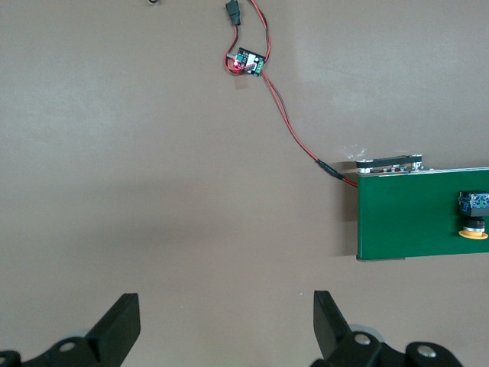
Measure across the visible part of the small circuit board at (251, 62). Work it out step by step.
Actual size ≈ 5.4 cm
Opposite edges: (233, 56), (262, 67)
Size in the image = √((262 - 233)² + (67 - 56)²) = 31 px
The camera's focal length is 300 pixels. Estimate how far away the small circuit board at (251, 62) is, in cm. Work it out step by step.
Depth = focal length · actual size / size in the image = 300 · 5.4 / 31 = 52.3 cm
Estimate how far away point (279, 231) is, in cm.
58.6
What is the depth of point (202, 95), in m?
0.537
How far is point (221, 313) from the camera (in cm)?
62.3
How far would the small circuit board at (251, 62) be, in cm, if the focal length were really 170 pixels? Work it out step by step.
Depth = focal length · actual size / size in the image = 170 · 5.4 / 31 = 29.6 cm
